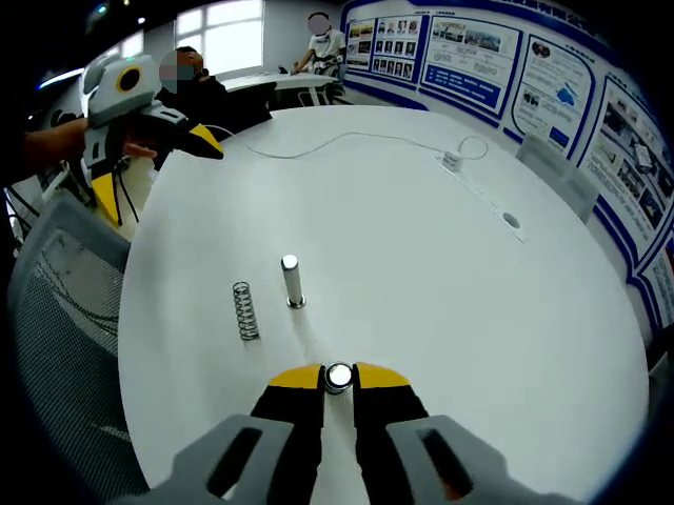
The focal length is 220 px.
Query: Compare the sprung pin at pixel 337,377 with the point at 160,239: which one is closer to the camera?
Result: The sprung pin at pixel 337,377 is nearer the lens.
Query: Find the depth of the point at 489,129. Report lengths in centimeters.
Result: It's about 152.1 cm away.
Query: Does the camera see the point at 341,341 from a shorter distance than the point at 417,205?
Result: Yes.
